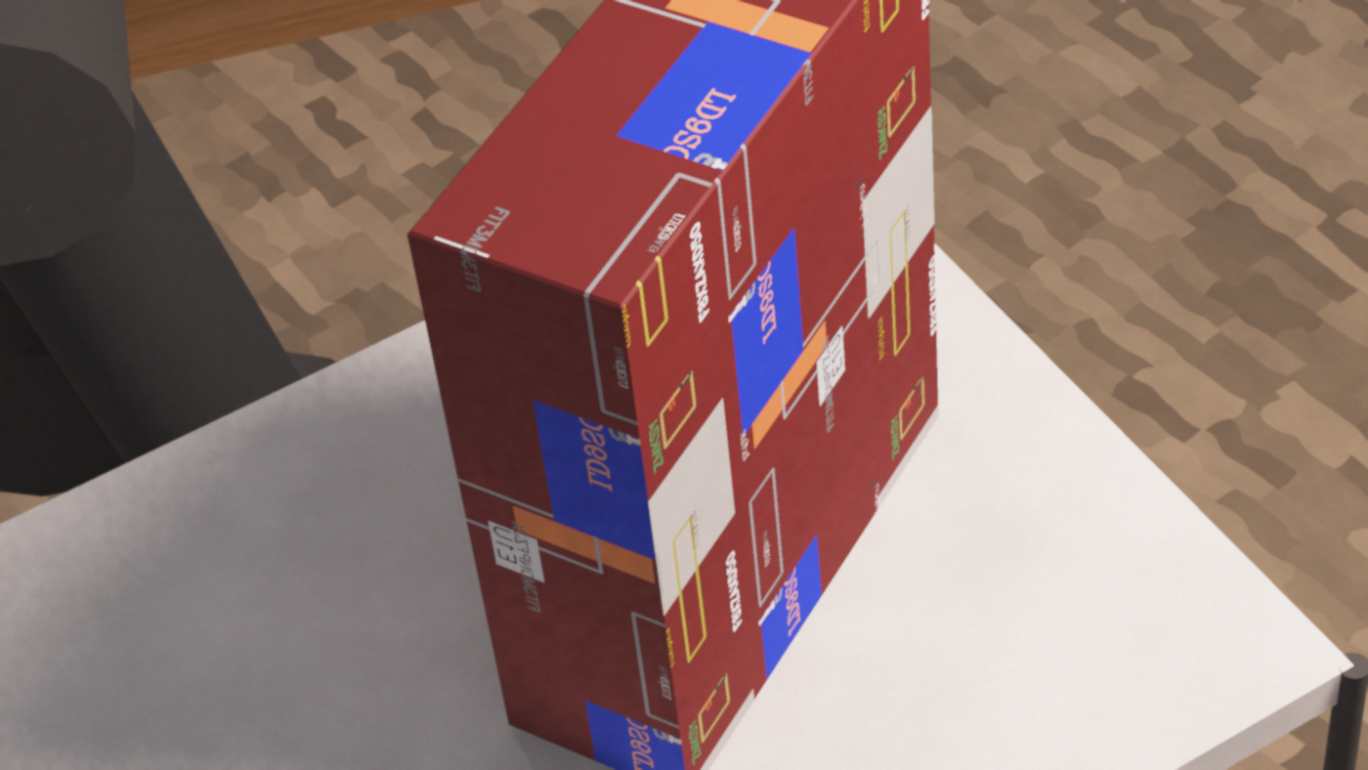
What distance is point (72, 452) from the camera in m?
1.279

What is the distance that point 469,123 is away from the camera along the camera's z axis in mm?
2522

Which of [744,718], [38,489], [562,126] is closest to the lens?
[562,126]

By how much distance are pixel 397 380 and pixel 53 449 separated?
373 mm

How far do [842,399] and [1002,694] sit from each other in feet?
0.316

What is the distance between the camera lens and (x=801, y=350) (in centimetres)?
79.7

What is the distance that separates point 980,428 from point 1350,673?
140 mm

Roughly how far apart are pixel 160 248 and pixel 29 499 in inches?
47.23

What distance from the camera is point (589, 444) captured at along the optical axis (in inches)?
28.79

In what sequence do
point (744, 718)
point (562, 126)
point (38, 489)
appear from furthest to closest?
point (38, 489)
point (744, 718)
point (562, 126)

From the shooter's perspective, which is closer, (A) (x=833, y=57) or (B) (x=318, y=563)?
(A) (x=833, y=57)

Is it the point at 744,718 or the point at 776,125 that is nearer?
the point at 776,125

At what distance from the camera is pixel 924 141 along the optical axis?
0.830 metres

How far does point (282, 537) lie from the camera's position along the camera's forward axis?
90.9 centimetres

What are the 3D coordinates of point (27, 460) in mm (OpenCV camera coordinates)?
(-281, 32, 1277)

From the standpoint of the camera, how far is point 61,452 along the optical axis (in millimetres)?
1277

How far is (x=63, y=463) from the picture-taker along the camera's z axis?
1.282 m

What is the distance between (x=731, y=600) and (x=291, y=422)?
195 mm

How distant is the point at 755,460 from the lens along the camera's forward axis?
792mm

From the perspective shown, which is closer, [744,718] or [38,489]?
[744,718]

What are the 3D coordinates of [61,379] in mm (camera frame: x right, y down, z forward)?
(-260, -2, 1246)

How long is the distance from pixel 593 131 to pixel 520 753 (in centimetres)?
20.7

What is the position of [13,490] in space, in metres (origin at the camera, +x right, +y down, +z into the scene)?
(-0.290, 0.045, 1.288)
